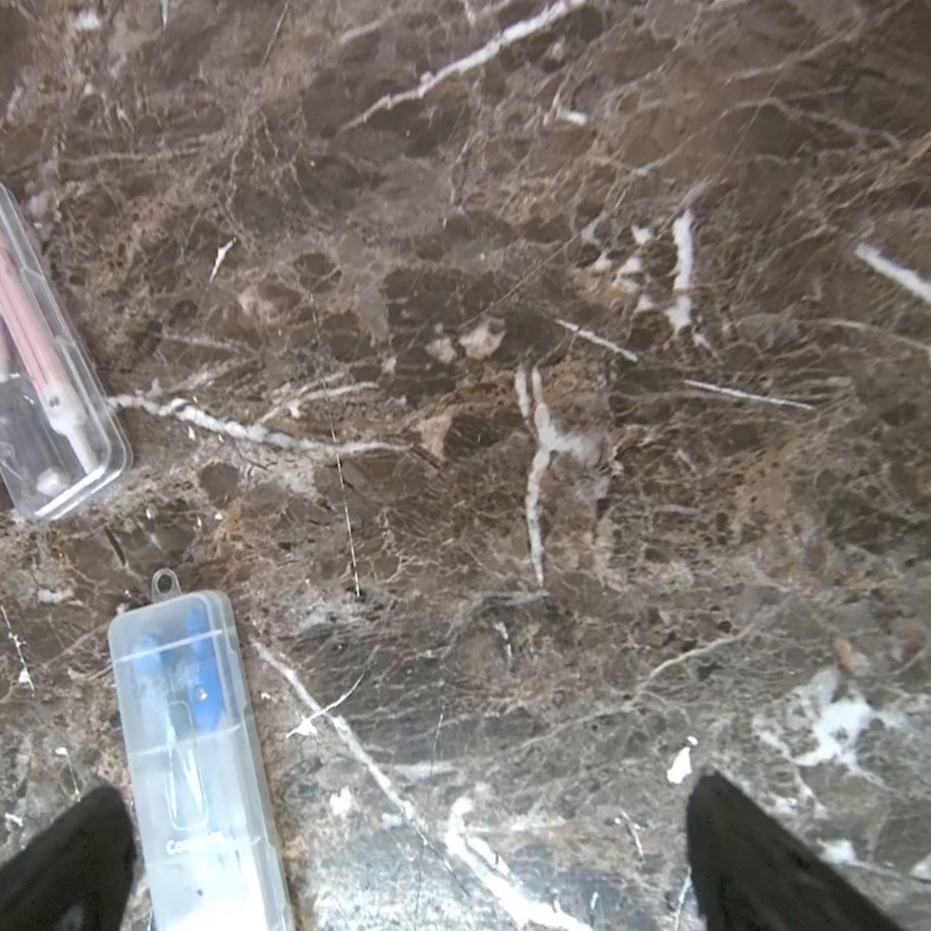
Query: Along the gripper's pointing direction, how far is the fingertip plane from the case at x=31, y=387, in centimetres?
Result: 15.4 cm
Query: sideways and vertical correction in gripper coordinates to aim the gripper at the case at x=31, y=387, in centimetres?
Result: left by 14.9 cm and up by 2.0 cm
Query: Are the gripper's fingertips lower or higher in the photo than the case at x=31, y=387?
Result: lower
